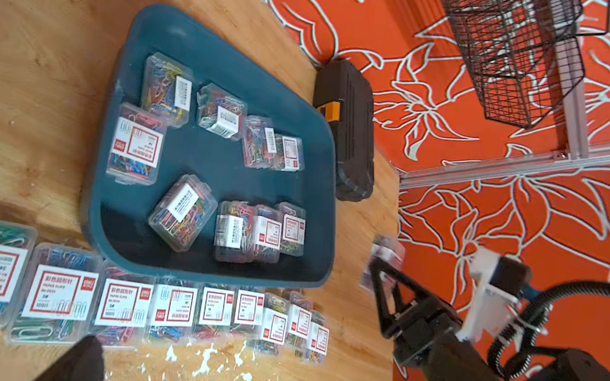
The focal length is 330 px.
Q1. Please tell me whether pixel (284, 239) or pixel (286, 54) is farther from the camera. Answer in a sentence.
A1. Seen from the camera, of pixel (284, 239) and pixel (286, 54) the further one is pixel (286, 54).

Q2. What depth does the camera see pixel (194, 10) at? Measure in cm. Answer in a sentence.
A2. The z-distance from the camera to pixel (194, 10) is 41.7 centimetres.

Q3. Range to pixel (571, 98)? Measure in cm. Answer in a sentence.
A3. Measured from the camera, pixel (571, 98) is 67.6 centimetres away.

